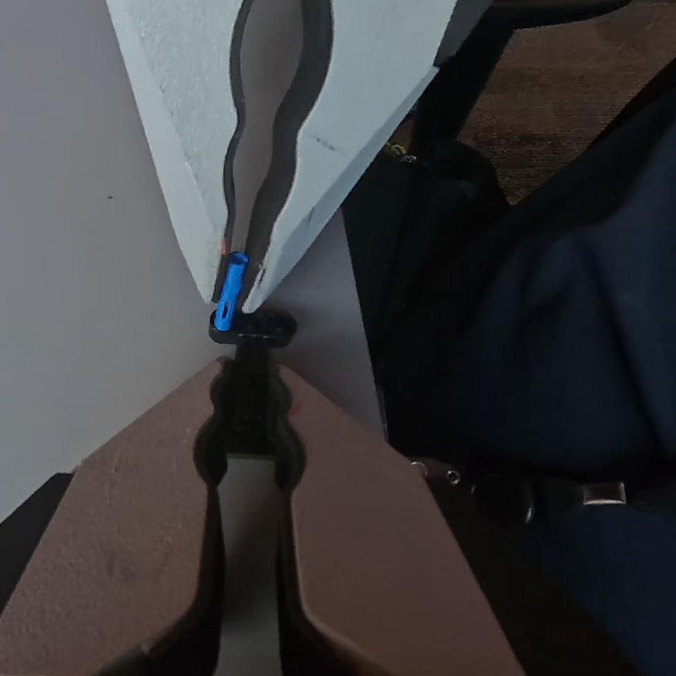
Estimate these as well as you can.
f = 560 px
Ranking point (398, 229) and point (17, 582) by distance from the camera, which comes out farther?
Point (398, 229), by depth.
How far is point (14, 633) from me, looking through this camera, in cm?
Point (14, 633) sits about 5.9 centimeters away.
I'd like the distance from the camera to point (67, 93). Report lengths in cm.
About 17.1 centimeters from the camera.
